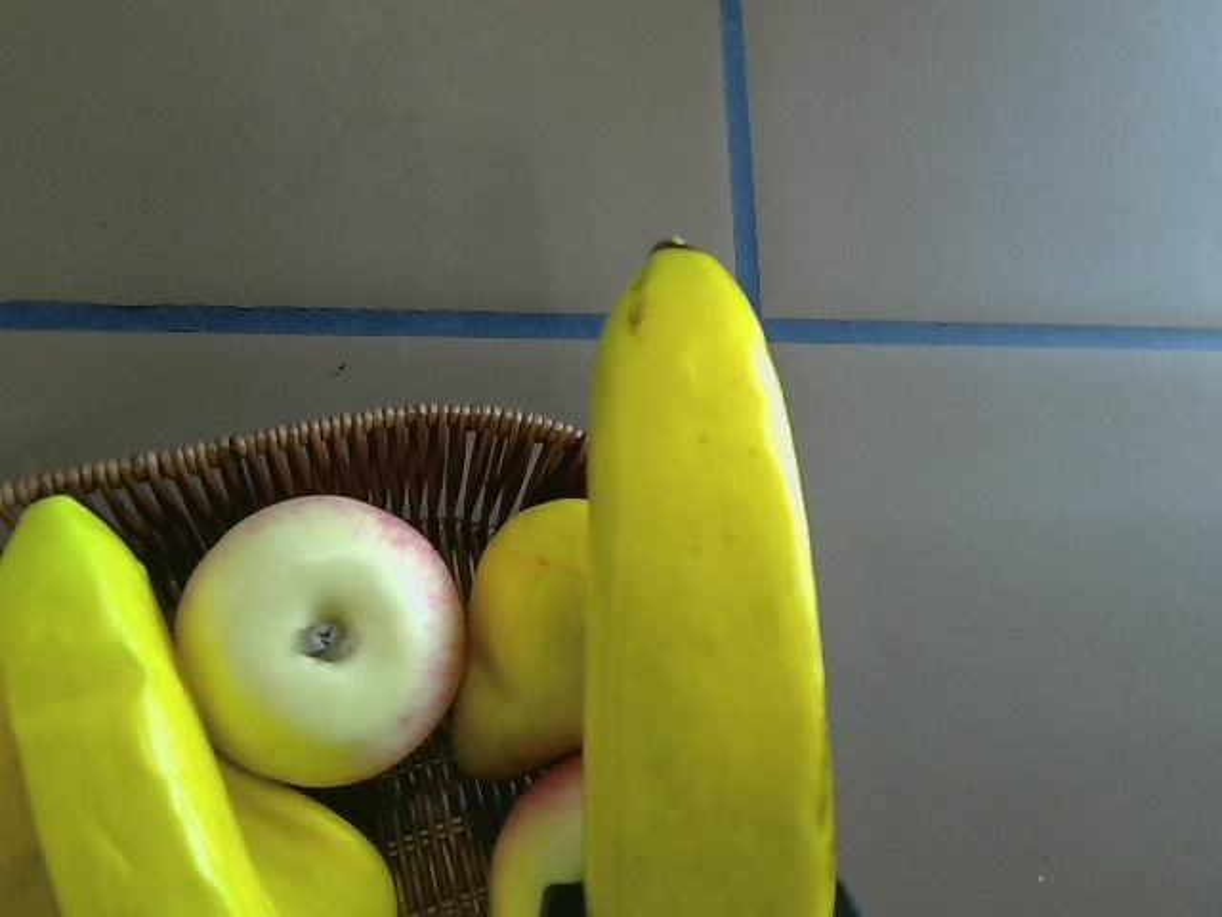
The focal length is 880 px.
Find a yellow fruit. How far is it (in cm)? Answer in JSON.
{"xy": [707, 725], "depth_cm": 11.8}
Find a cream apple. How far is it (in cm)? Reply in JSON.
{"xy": [319, 616], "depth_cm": 22.9}
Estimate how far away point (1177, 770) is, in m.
0.380
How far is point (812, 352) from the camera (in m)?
0.362
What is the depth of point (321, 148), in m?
0.325
